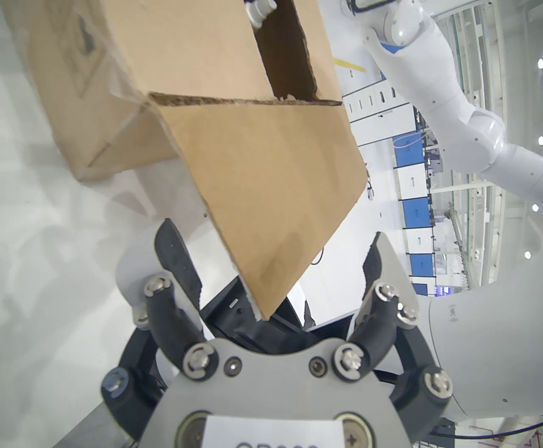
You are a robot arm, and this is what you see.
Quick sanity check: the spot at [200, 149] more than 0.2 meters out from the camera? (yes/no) no
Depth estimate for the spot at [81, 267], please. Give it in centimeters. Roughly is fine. approximately 17 centimeters
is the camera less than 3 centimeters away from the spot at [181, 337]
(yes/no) no
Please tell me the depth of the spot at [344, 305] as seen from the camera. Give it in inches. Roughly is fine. approximately 94 inches
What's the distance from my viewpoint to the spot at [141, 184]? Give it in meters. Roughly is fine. approximately 0.22 meters
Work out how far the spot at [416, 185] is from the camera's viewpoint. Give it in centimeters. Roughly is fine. approximately 547 centimeters
